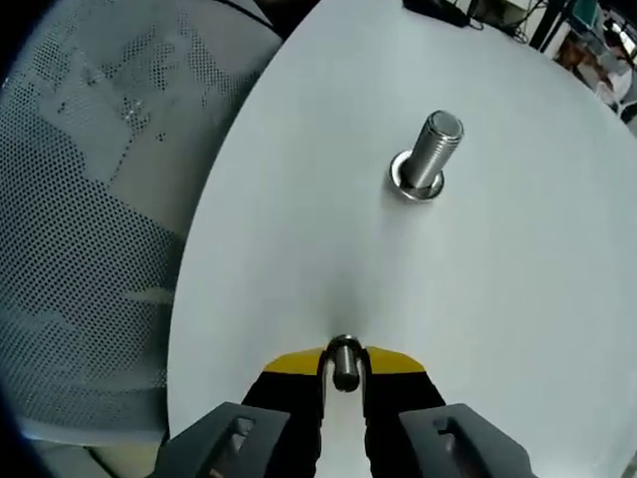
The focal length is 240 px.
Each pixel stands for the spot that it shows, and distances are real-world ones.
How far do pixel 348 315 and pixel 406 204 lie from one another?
8.3cm

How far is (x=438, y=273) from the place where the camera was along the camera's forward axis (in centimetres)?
14.2

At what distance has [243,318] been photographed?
14.7 centimetres

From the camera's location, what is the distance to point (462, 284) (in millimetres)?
139

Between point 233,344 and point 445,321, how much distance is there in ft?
0.456

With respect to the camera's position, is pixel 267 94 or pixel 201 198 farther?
pixel 267 94

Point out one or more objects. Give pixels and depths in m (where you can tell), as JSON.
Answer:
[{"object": "washer", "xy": [344, 363]}, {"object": "threaded stud", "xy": [429, 154], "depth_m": 0.110}]

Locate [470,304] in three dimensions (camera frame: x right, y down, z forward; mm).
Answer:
(101, 44, 135)

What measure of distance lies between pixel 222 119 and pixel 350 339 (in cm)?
23.0

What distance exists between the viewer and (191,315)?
0.151m

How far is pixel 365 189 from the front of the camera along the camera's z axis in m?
0.161

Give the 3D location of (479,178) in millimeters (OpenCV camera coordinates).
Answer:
(125, -48, 156)

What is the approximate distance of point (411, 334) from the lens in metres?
0.135

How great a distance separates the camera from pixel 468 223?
148 millimetres

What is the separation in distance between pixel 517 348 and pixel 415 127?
0.193 metres

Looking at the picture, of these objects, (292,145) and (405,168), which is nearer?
(405,168)

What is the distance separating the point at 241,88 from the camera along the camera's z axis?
21.7 cm

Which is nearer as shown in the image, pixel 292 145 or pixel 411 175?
pixel 411 175
